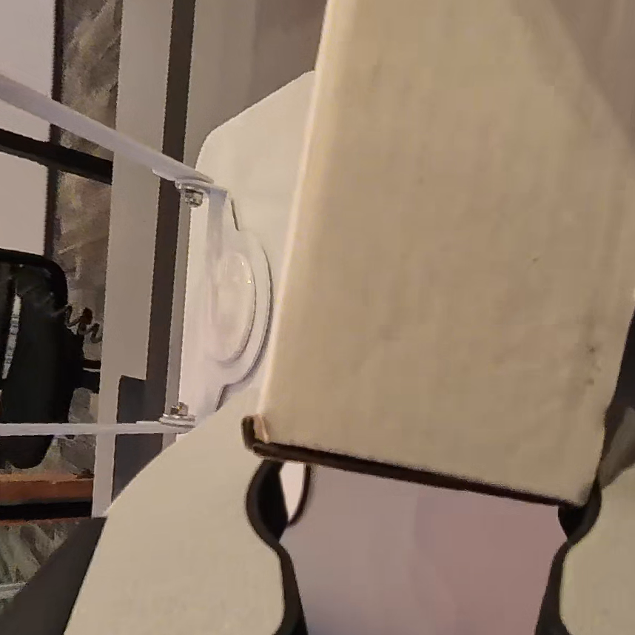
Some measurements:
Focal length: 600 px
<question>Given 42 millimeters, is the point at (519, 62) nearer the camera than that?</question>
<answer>No</answer>
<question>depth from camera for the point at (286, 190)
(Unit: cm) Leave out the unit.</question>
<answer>33.1</answer>
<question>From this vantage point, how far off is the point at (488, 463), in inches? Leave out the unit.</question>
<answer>3.2</answer>
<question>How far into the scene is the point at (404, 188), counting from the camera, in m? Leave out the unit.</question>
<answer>0.084</answer>
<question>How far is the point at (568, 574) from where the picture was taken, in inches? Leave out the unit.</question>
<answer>2.7</answer>
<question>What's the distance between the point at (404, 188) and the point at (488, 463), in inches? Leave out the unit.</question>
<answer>1.6</answer>
